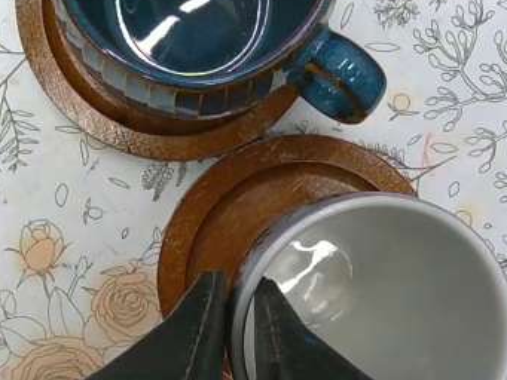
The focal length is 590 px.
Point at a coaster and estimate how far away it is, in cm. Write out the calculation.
Position in the image: (281, 174)
Opposite edges: (161, 254), (367, 152)
Span in pixels = sqrt((367 - 161)^2 + (254 - 152)^2) = 230 px
Physical span: about 8.7 cm
Depth = focal length * physical span / span in pixels = 590 * 8.7 / 230 = 22.3 cm
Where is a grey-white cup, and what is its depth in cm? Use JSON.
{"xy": [384, 273], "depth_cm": 17.2}
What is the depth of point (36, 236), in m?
0.218
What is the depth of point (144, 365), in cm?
8.8
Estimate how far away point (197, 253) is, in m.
0.218
